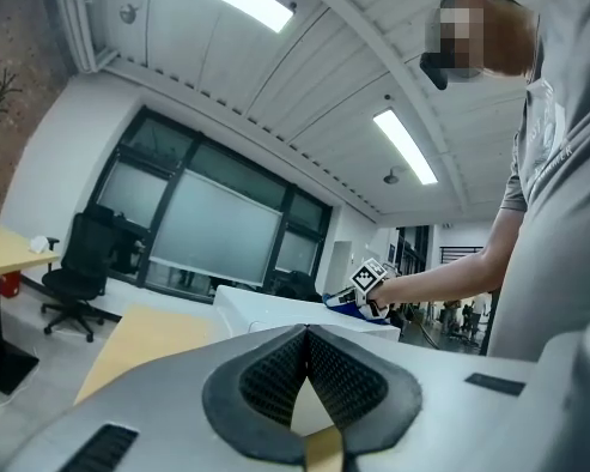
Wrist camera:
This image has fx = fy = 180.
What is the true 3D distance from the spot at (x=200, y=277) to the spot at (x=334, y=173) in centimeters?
roughly 270 cm
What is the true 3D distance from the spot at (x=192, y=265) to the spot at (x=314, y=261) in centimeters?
roughly 209 cm
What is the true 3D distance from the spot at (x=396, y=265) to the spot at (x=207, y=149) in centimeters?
roughly 543 cm
